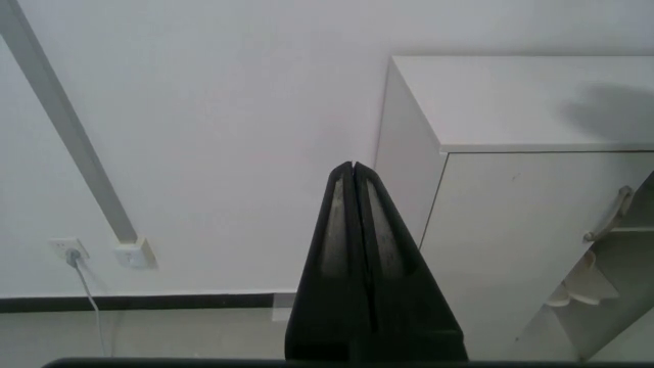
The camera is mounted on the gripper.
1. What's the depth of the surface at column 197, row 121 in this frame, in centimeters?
Depth: 53.4 cm.
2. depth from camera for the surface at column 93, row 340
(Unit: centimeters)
Looks like 82.8 cm.
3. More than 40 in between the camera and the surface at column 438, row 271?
no
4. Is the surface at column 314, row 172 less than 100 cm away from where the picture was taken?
yes
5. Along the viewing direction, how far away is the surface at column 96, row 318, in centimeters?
About 86.3 cm from the camera.
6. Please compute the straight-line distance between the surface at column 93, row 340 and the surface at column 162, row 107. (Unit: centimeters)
Best guess: 67.4 cm.
